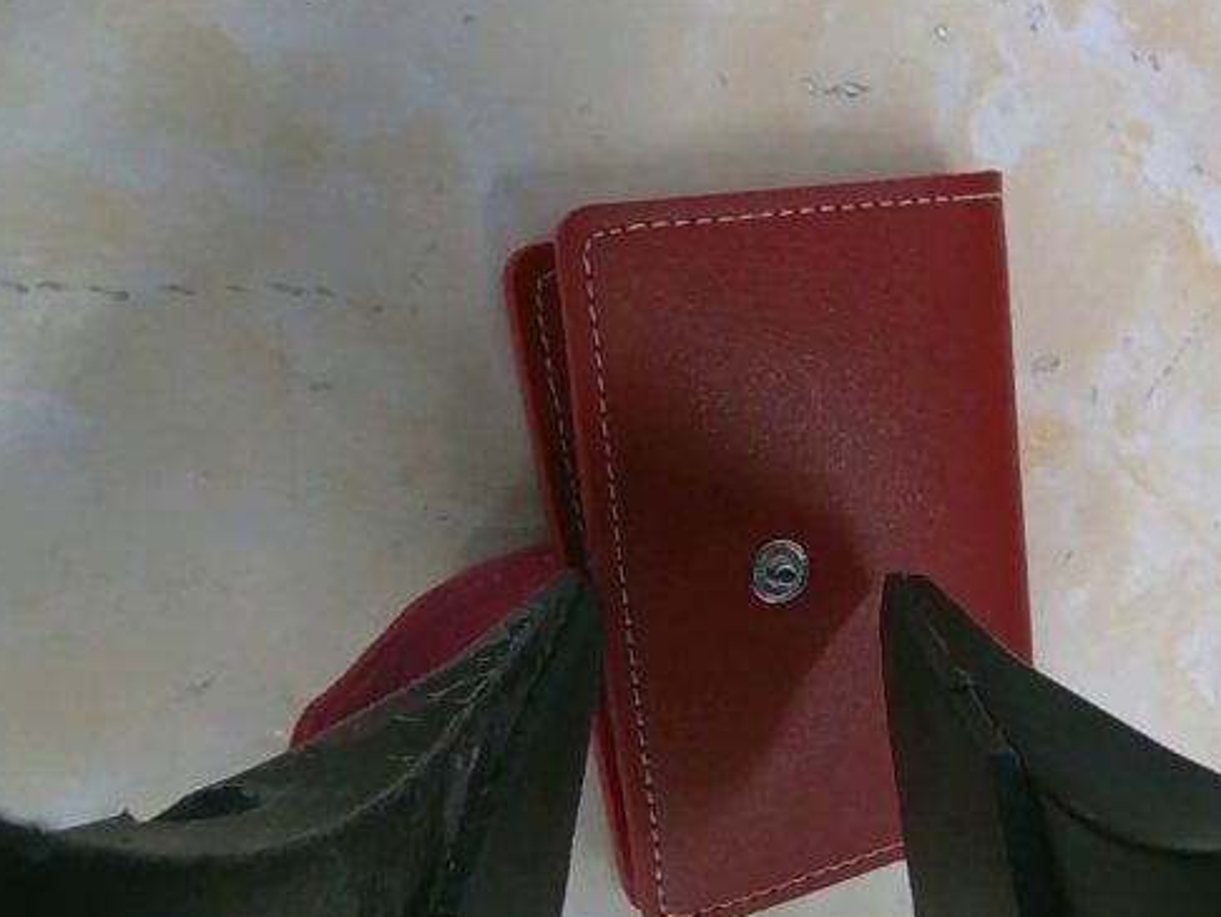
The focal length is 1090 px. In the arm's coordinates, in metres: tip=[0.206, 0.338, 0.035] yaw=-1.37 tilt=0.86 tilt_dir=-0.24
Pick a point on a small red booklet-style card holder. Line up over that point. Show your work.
Small red booklet-style card holder: pixel (797, 455)
Going straight down, the gripper lands at: (736, 584)
Error right in the picture ≈ 0.010 m
Error up in the picture ≈ 0.017 m
Picture right, in the arm's axes = (cos(yaw), sin(yaw)) = (cos(-1.37), sin(-1.37)) = (0.199, -0.980)
Picture up, in the arm's axes = (-sin(yaw), cos(yaw)) = (0.980, 0.199)
Move = error right × picture right + error up × picture up = 0.010 × (0.199, -0.980) + 0.017 × (0.980, 0.199) = (0.019, -0.006) m
Goal = tip + move = (0.206, 0.338) + (0.019, -0.006) = (0.225, 0.332) m
Distance to move = √(0.019² + (-0.006)²) = 0.01992 m
Already lined up (within 0.02 m)? 0.01992 < 0.02, so yes
